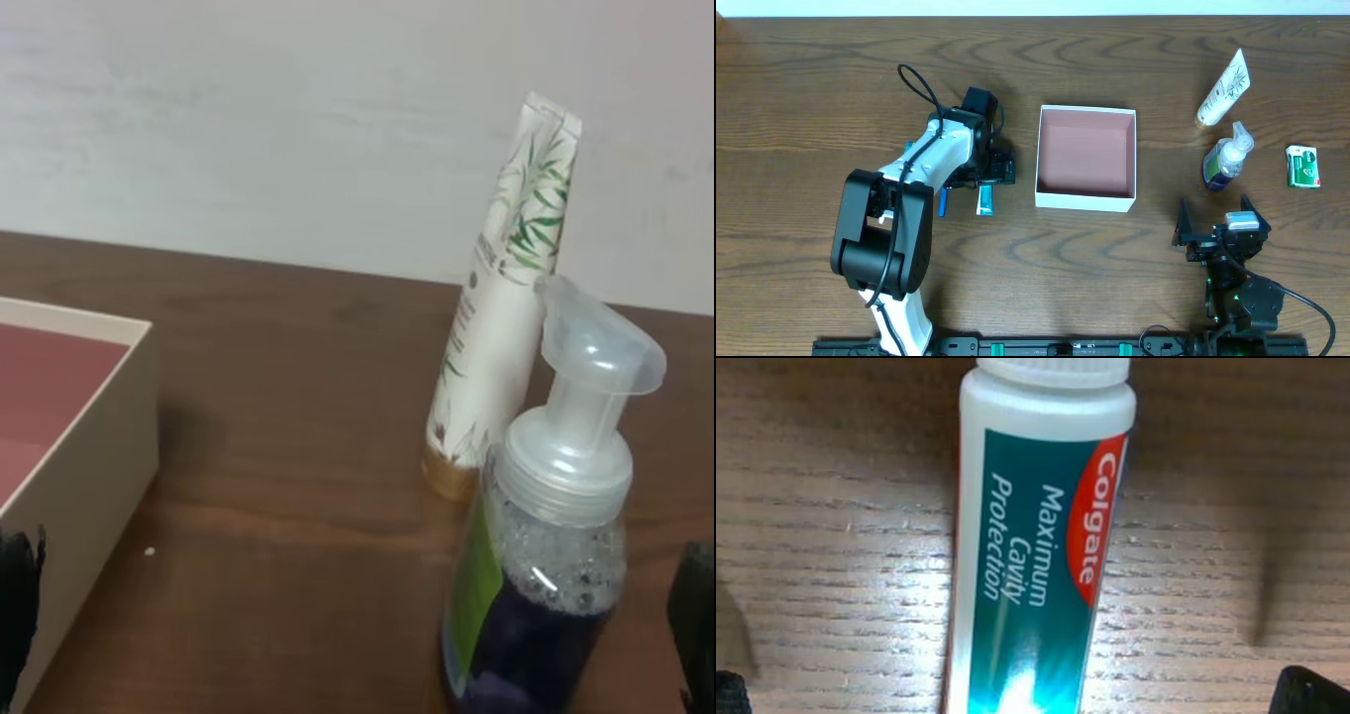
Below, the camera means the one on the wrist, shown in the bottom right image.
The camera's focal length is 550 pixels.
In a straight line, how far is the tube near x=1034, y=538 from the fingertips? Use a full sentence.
The Euclidean distance from the gripper fingertips to the tube near x=1034, y=538 is 4.2 cm.
